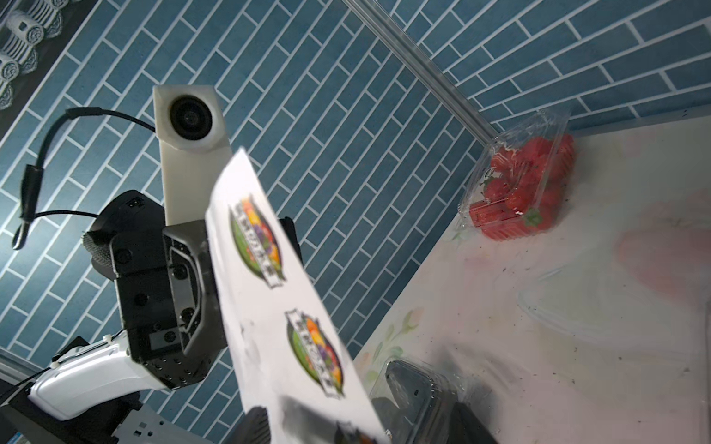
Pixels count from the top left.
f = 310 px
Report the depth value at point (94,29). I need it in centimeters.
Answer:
around 59.1cm
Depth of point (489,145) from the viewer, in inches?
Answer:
around 24.9in
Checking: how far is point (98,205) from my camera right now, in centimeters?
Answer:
around 61.8cm
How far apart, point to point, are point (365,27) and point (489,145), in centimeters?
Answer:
around 36.1cm
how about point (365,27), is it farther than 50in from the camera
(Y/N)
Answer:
N
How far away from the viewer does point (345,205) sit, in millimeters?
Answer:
around 742mm
